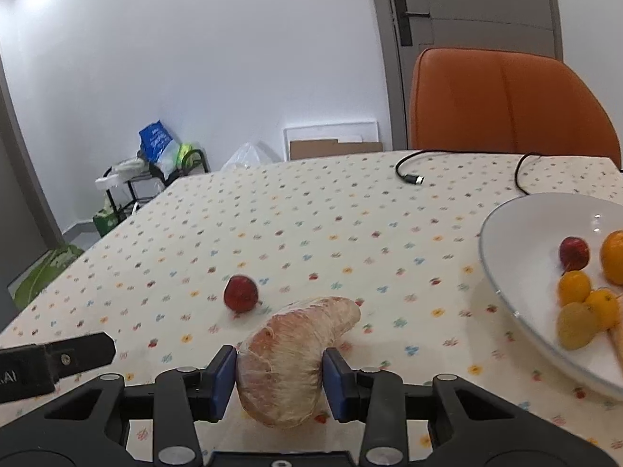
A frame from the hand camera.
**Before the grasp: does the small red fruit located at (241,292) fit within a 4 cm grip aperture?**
Yes

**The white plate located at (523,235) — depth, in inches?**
Looks like 8 in.

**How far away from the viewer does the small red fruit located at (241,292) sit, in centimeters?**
Depth: 23 cm.

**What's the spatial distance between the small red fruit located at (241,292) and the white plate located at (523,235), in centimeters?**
Straight line: 21 cm.

